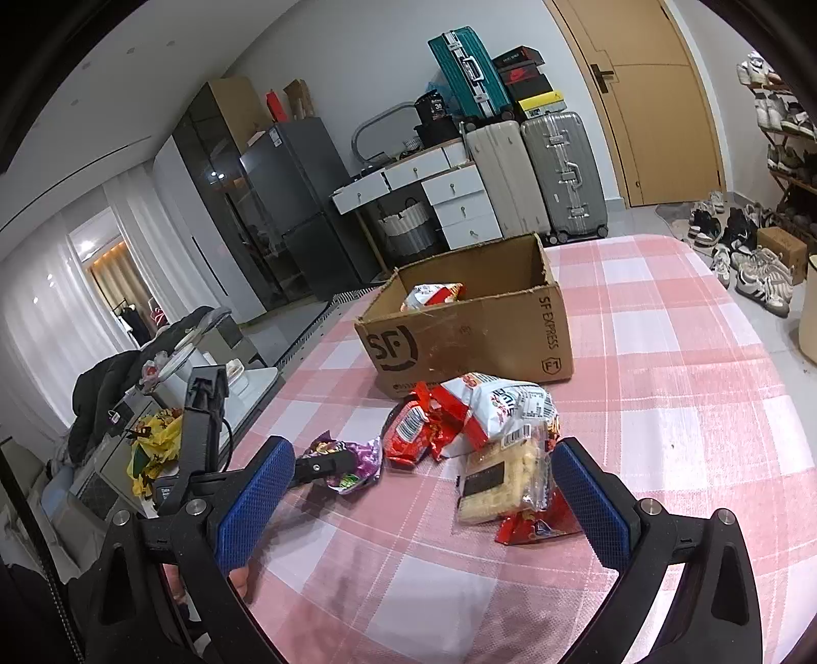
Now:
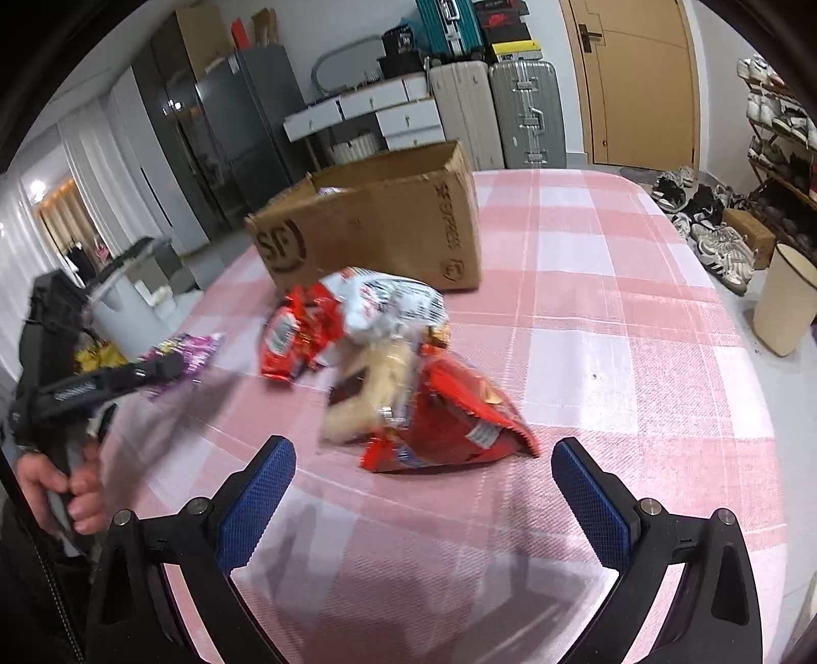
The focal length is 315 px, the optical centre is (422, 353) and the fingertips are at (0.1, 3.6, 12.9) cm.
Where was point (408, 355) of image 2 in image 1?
[538, 451]
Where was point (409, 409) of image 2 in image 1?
[548, 496]
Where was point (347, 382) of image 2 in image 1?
[480, 474]
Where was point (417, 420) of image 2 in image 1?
[556, 503]
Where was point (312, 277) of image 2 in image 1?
[424, 376]
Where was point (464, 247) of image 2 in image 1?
[562, 347]
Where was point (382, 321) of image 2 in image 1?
[510, 423]
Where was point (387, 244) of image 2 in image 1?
[496, 347]
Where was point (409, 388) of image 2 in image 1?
[542, 479]
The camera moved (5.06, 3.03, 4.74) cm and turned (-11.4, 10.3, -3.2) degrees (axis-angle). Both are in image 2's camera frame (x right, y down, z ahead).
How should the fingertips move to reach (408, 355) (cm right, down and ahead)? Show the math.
In image 1: (538, 451)
Lens distortion: too large to triangulate
Estimated depth ≈ 19.0 cm
Right of the camera = (x - centre x) × depth / focal length = (408 - 422) × 19.0 / 315 = -0.8 cm
Down from the camera = (y - centre y) × depth / focal length = (355 - 353) × 19.0 / 315 = 0.1 cm
Offset = (right, down, depth) - fingertips = (-0.8, 0.1, 19.0) - (0.1, 3.6, 12.9) = (-0.9, -3.5, 6.1) cm
If I closed now, would that point be between the fingertips? no
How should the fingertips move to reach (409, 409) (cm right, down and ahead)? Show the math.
In image 1: (548, 496)
Lens distortion: too large to triangulate
Estimated depth ≈ 15.8 cm
Right of the camera = (x - centre x) × depth / focal length = (409 - 422) × 15.8 / 315 = -0.7 cm
Down from the camera = (y - centre y) × depth / focal length = (409 - 353) × 15.8 / 315 = 2.8 cm
Offset = (right, down, depth) - fingertips = (-0.7, 2.8, 15.8) - (0.1, 3.6, 12.9) = (-0.8, -0.8, 2.9) cm
If I closed now, would that point be between the fingertips? no
